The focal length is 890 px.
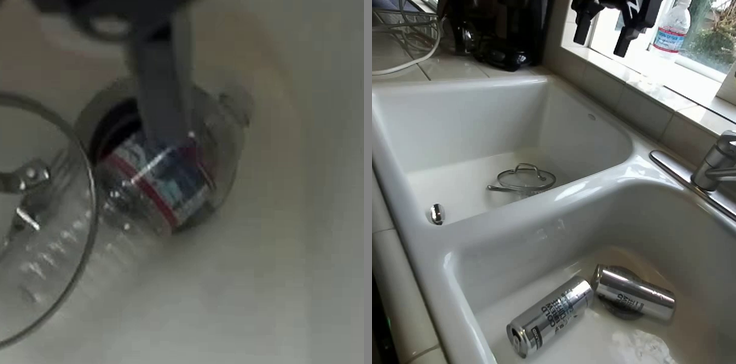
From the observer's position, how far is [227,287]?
30.2 cm

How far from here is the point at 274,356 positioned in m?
0.297

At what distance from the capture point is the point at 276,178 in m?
0.306

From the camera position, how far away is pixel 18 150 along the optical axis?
1.032 feet

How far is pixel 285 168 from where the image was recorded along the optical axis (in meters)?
0.306
